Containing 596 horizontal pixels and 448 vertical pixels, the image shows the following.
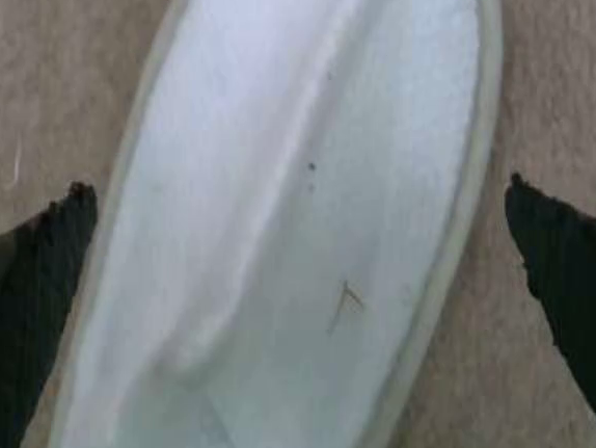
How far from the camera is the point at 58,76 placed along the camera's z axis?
19.7 centimetres

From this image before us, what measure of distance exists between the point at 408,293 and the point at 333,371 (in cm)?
2.9

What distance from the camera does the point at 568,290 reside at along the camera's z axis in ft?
0.347

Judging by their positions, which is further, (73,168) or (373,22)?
(73,168)

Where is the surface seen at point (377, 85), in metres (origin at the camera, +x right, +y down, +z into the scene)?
(0.023, -0.031, 0.153)

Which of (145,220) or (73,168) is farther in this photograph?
(73,168)

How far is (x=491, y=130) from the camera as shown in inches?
6.41

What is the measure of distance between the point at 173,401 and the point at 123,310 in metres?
0.029

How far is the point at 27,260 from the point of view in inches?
3.57

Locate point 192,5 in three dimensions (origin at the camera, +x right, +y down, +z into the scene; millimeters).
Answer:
(-36, -56, 170)

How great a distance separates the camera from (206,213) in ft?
0.500

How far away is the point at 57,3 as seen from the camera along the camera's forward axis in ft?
0.659

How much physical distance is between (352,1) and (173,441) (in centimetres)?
11.1

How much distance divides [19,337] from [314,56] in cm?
9.7

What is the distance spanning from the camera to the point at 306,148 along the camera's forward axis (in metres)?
0.145

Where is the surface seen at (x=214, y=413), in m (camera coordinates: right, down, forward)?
(-0.025, 0.042, 0.148)

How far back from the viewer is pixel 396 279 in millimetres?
155

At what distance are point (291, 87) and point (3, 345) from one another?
0.094 metres

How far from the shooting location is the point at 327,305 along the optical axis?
15.2cm

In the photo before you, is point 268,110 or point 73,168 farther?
point 73,168

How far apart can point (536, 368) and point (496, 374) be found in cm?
1.1
